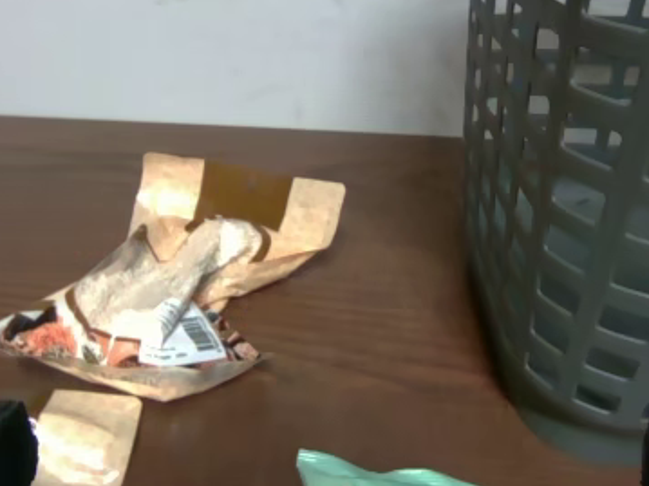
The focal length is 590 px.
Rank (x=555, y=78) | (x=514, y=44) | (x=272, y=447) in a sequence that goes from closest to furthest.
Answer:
(x=555, y=78), (x=514, y=44), (x=272, y=447)

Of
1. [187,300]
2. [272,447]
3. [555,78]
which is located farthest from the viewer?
[187,300]

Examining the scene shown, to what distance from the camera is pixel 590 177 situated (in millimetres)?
196

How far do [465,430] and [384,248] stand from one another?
16.6cm

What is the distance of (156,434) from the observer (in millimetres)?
291

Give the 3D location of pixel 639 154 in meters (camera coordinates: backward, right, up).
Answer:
(-0.177, 0.094, 0.027)

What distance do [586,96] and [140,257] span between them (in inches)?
10.54

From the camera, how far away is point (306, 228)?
15.60 inches

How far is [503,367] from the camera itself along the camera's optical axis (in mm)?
327

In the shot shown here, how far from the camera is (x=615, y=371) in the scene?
246 millimetres

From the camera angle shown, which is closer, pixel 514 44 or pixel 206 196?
pixel 514 44

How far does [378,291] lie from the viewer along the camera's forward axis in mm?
392

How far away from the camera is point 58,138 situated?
0.58 metres

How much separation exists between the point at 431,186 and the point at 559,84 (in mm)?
321

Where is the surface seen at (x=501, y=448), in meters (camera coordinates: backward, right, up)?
(-0.292, 0.087, -0.101)

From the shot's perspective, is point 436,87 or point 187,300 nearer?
point 187,300

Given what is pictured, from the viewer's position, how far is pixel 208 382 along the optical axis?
309 mm

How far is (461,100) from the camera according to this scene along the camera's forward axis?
58.7 cm

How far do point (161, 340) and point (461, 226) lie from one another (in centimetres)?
25.9

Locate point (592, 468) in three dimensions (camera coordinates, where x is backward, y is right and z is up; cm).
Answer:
(-28.4, 12.8, -10.8)

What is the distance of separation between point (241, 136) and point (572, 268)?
0.43 metres

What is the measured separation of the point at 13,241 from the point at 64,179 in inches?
3.90

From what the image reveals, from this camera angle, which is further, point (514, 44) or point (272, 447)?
point (272, 447)
